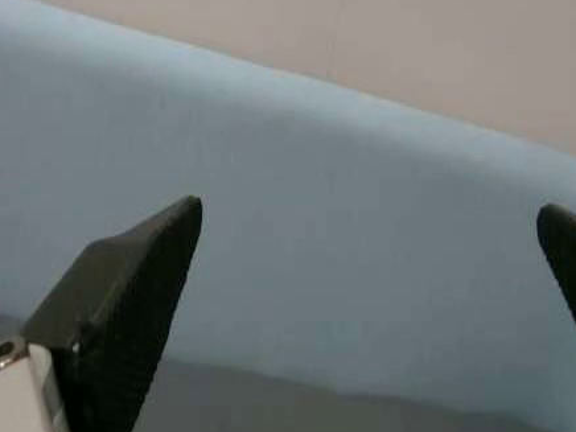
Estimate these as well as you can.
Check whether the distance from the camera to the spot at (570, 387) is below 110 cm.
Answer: yep
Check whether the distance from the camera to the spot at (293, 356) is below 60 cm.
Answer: nope
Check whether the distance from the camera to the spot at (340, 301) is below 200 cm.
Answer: yep
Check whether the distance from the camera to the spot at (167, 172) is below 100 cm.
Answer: yep
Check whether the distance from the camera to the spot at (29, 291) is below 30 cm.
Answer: nope
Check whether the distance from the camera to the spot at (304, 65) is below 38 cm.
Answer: nope
